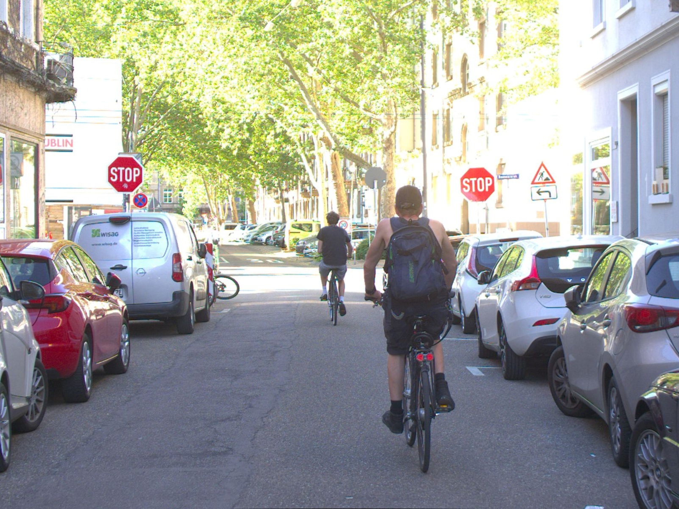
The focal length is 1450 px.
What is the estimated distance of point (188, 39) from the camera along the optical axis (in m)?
60.1

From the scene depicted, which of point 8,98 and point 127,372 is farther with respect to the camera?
point 8,98

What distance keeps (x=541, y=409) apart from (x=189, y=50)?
51.9m

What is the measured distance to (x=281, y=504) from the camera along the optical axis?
7.85 meters

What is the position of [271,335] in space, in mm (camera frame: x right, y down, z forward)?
(-950, 1115, 20243)

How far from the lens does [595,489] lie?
28.1 ft

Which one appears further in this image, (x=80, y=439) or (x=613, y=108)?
(x=613, y=108)

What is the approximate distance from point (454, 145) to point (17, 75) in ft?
151

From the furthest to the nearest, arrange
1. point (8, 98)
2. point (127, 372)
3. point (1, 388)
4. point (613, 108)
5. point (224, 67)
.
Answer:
point (224, 67) → point (613, 108) → point (8, 98) → point (127, 372) → point (1, 388)

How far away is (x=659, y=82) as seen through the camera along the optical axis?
25103 millimetres

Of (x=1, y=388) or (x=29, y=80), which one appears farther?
(x=29, y=80)

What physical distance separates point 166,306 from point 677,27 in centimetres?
924

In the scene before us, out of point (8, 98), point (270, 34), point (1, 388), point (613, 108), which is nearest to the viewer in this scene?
point (1, 388)

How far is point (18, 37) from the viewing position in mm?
28661

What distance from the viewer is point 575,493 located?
27.8 ft

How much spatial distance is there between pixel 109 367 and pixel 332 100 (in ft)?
205

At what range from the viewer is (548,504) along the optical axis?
8.08m

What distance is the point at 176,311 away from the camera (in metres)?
20.7

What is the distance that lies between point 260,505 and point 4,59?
19.7 metres

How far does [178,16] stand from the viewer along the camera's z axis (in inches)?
2377

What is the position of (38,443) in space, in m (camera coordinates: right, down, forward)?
(-2.15, 1.34, 10.38)

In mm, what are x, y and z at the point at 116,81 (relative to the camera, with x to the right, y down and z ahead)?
(-9693, -7500, 63348)

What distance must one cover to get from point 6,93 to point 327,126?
153 ft
